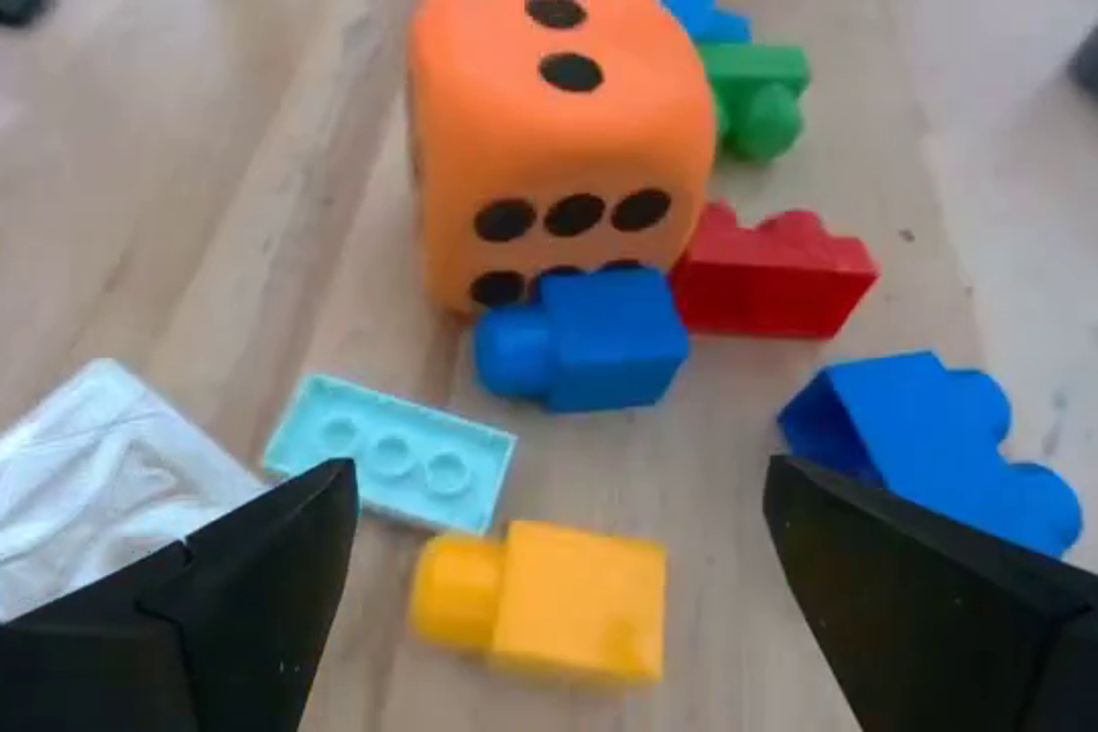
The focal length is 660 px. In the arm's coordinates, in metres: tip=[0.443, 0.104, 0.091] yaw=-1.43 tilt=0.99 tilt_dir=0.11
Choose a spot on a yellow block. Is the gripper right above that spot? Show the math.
Yellow block: at (541, 596)
Going straight down, the gripper lands at: (528, 580)
Error right in the image: about 0.003 m
Error up in the image: about -0.003 m
Image right, in the arm's axes = (cos(yaw), sin(yaw)) = (cos(-1.43), sin(-1.43)) = (0.140, -0.990)
Image up, in the arm's axes = (-sin(yaw), cos(yaw)) = (0.990, 0.140)
Move = error right * image right + error up * image up = 0.003 * (0.140, -0.990) + (-0.003) * (0.990, 0.140) = (-0.003, -0.003) m
New position = tip + move = (0.443, 0.104) + (-0.003, -0.003) = (0.440, 0.101) m
Distance to move = sqrt((-0.003)^2 + (-0.003)^2) = 0.004 m
Lined up (within 0.02 m)? 0.004 < 0.02, so yes
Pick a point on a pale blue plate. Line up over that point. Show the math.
Pale blue plate: at (391, 458)
Going straight down, the gripper lands at: (528, 580)
Error right in the image: about -0.037 m
Error up in the image: about 0.039 m
Image right, in the arm's axes = (cos(yaw), sin(yaw)) = (cos(-1.43), sin(-1.43)) = (0.140, -0.990)
Image up, in the arm's axes = (-sin(yaw), cos(yaw)) = (0.990, 0.140)
Move = error right * image right + error up * image up = -0.037 * (0.140, -0.990) + 0.039 * (0.990, 0.140) = (0.033, 0.042) m
New position = tip + move = (0.443, 0.104) + (0.033, 0.042) = (0.476, 0.146) m
Distance to move = sqrt(0.033^2 + 0.042^2) = 0.053 m
Lined up already (within 0.02 m)? 0.053 >= 0.02, so no
